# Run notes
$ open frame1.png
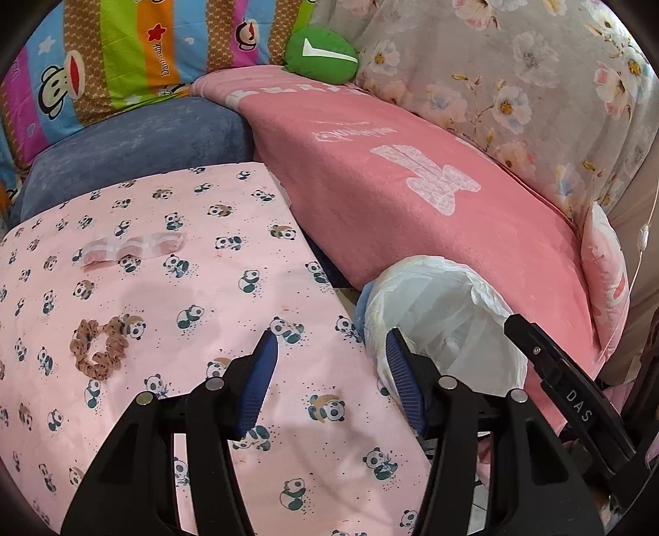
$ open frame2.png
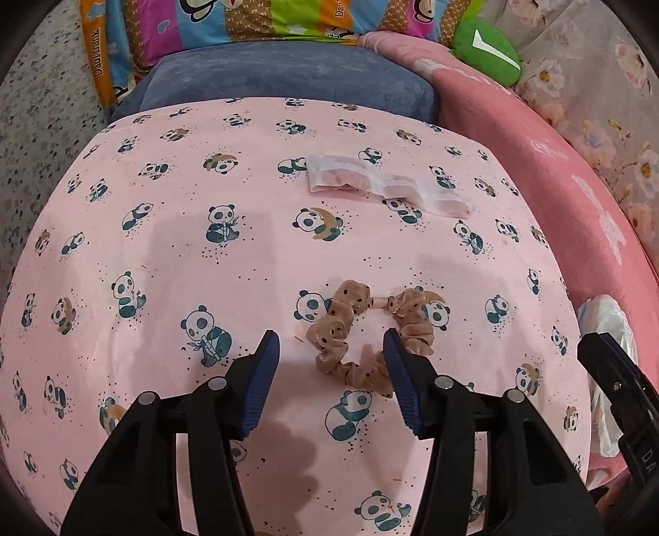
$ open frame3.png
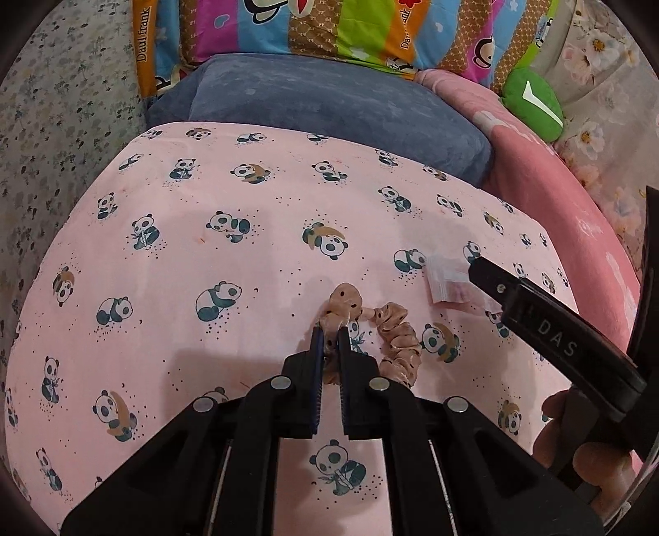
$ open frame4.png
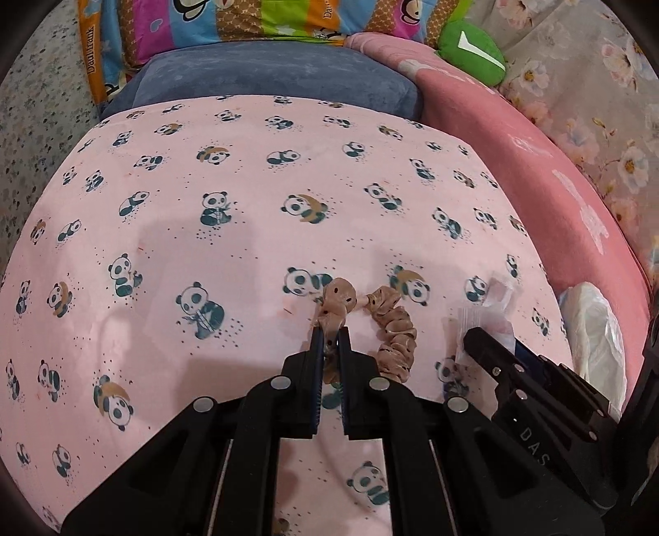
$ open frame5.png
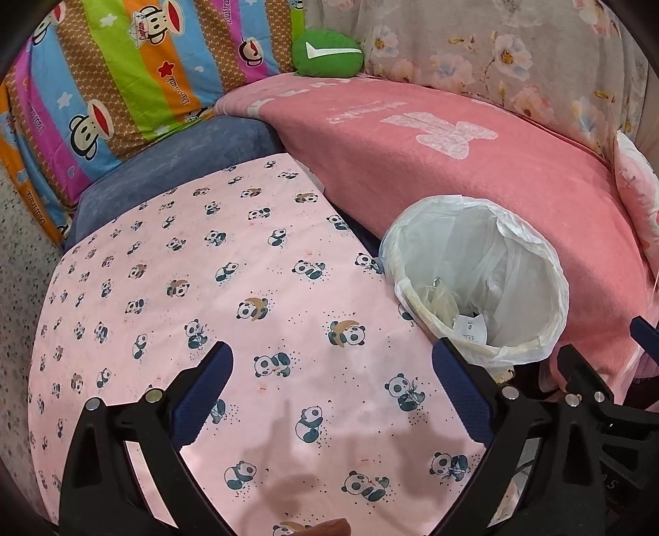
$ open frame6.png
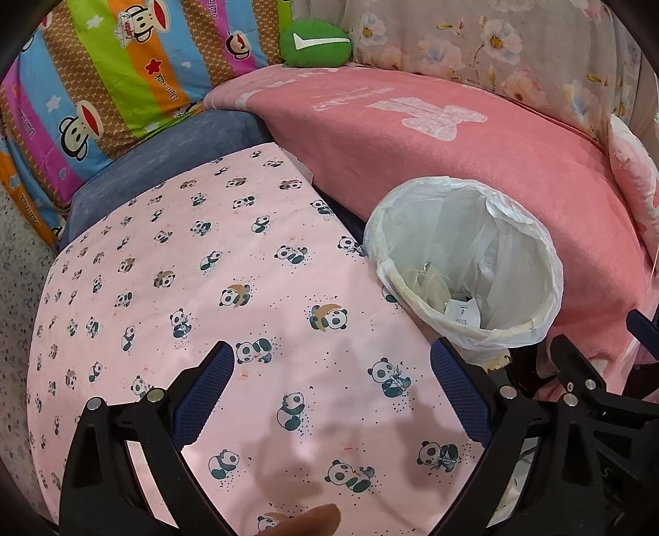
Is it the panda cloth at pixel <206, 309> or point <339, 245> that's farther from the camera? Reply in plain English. Between the panda cloth at pixel <206, 309> and point <339, 245>, the one lying at greater depth is point <339, 245>.
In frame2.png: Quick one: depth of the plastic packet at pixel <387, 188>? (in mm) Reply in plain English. The plastic packet at pixel <387, 188> lies at roughly 216 mm from the camera.
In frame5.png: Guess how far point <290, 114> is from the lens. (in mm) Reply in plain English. Looking through the camera, point <290, 114> is about 604 mm away.
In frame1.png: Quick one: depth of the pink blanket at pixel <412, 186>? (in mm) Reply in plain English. The distance from the camera to the pink blanket at pixel <412, 186> comes out to 426 mm.
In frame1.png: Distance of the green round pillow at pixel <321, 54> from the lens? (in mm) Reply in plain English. Along the camera's viewing axis, the green round pillow at pixel <321, 54> is 849 mm out.
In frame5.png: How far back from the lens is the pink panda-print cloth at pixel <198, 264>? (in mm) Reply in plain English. Measured from the camera, the pink panda-print cloth at pixel <198, 264> is 307 mm away.
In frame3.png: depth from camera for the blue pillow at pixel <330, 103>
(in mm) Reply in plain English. Seen from the camera, the blue pillow at pixel <330, 103> lies at a depth of 363 mm.
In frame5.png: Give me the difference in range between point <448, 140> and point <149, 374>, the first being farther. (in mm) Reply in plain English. Point <448, 140> is farther from the camera than point <149, 374> by 218 mm.
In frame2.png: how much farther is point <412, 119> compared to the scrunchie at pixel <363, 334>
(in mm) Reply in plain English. The range offset of point <412, 119> beyond the scrunchie at pixel <363, 334> is 175 mm.
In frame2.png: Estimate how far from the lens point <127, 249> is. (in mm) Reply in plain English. Point <127, 249> lies at roughly 151 mm from the camera.
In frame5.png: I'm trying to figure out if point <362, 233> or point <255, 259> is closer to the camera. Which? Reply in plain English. In the depth comparison of point <362, 233> and point <255, 259>, the closer one is point <255, 259>.
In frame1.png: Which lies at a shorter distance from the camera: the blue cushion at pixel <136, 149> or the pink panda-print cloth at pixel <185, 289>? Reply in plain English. Of the two, the blue cushion at pixel <136, 149> and the pink panda-print cloth at pixel <185, 289>, the one nearest the camera is the pink panda-print cloth.
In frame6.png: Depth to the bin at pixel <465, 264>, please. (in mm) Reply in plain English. The camera depth at the bin at pixel <465, 264> is 409 mm.
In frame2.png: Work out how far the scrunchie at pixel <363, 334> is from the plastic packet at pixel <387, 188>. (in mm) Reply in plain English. The distance separating the scrunchie at pixel <363, 334> and the plastic packet at pixel <387, 188> is roughly 133 mm.
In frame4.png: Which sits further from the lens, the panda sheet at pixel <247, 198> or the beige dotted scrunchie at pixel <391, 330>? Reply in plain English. Checking the beige dotted scrunchie at pixel <391, 330> against the panda sheet at pixel <247, 198>, the farther from the camera turns out to be the panda sheet.
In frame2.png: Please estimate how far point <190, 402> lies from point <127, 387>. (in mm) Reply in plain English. The distance of point <190, 402> from point <127, 387> is about 99 mm.
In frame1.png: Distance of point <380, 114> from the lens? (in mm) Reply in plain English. In camera coordinates, point <380, 114> has a depth of 730 mm.
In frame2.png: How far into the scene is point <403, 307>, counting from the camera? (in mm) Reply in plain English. Along the camera's viewing axis, point <403, 307> is 161 mm out.
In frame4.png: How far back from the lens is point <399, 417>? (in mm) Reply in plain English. Along the camera's viewing axis, point <399, 417> is 61 mm out.
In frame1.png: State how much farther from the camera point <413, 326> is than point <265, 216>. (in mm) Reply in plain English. The depth of point <413, 326> exceeds that of point <265, 216> by 111 mm.
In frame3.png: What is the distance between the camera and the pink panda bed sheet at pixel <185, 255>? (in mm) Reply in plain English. The pink panda bed sheet at pixel <185, 255> sits 162 mm from the camera.
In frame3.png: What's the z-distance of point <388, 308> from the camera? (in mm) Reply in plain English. Seen from the camera, point <388, 308> lies at a depth of 165 mm.
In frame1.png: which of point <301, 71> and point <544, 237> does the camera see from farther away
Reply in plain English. Comparing how far point <301, 71> and point <544, 237> are from the camera, the farther is point <301, 71>.
